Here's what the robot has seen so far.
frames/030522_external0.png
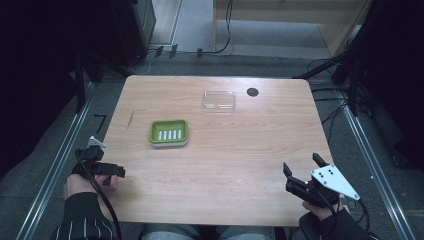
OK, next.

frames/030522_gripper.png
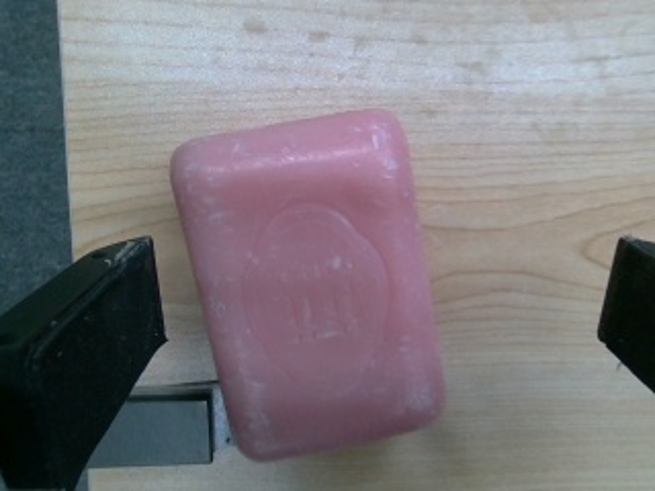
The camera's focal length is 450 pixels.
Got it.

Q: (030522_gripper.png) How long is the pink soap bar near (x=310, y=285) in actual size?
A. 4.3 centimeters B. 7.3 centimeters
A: B
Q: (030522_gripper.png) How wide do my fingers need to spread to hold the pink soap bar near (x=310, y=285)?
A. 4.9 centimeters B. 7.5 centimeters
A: A
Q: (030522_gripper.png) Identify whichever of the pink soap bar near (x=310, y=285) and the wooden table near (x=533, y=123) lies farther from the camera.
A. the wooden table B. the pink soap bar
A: A
